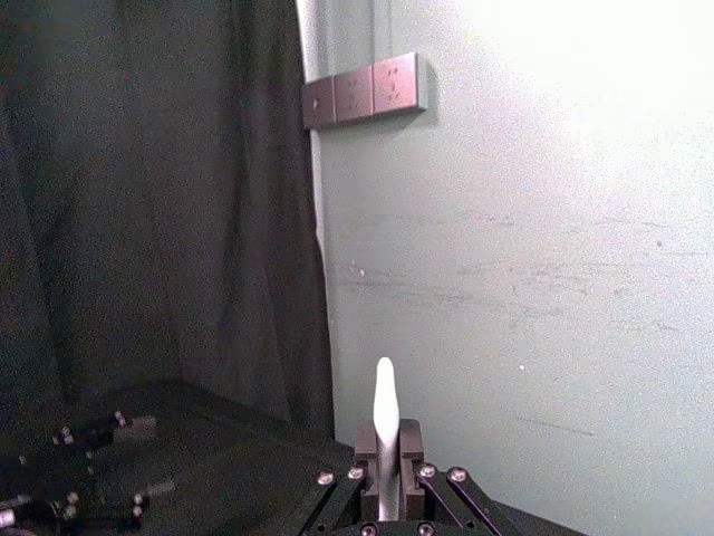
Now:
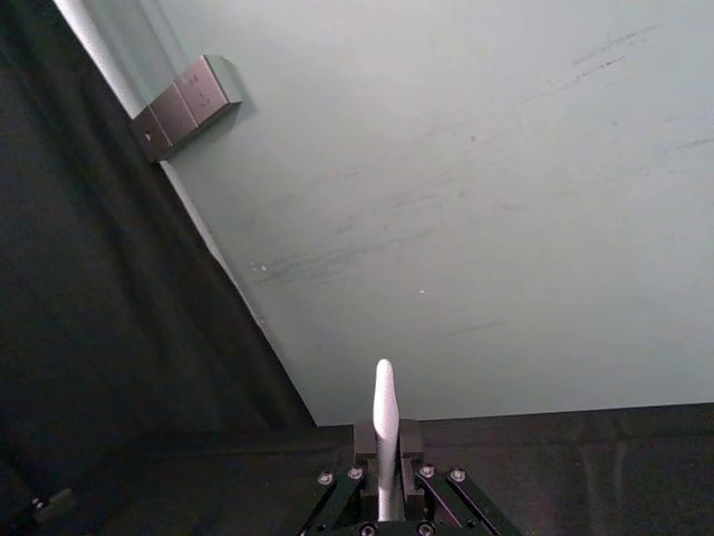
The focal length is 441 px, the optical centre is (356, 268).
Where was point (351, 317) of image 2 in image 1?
[430, 359]
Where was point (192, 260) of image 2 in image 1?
[298, 235]
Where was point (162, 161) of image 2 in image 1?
[314, 131]
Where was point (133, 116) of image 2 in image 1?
[308, 79]
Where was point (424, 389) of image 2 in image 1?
[470, 462]
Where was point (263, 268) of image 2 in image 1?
[362, 272]
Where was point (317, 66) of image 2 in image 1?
[524, 108]
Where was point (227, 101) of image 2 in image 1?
[415, 102]
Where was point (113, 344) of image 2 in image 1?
[192, 281]
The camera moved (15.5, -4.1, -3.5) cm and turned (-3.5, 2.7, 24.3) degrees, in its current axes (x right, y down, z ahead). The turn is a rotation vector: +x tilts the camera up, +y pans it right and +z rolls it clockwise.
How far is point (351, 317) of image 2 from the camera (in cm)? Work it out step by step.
Same point in image 1: (430, 359)
Lens distortion: small
With the camera's turn undone = (430, 359) rotated by (3.5, -2.7, -24.3) degrees = (434, 298)
Parallax in x = 434 − 351 = 83 px
Pixels from centre = 434 − 356 = 78 px
Depth = (focal length × move right − pixels from centre × move ahead) ÷ parallax = (441 × 15.5 − 78 × (-3.5)) ÷ 83 = (6835.5 − (-273)) ÷ 83 = 7108.5 ÷ 83 = 85.6 cm
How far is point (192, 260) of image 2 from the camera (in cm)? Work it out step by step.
Same point in image 1: (298, 235)
Lens distortion: small
With the camera's turn undone = (298, 235) rotated by (3.5, -2.7, -24.3) degrees = (263, 240)
Parallax in x = 263 − 192 = 71 px
Pixels from centre = 263 − 356 = -93 px
Depth = (focal length × move right − pixels from centre × move ahead) ÷ parallax = (441 × 15.5 − (-93) × (-3.5)) ÷ 71 = (6835.5 − 325.5) ÷ 71 = 6510 ÷ 71 = 91.7 cm
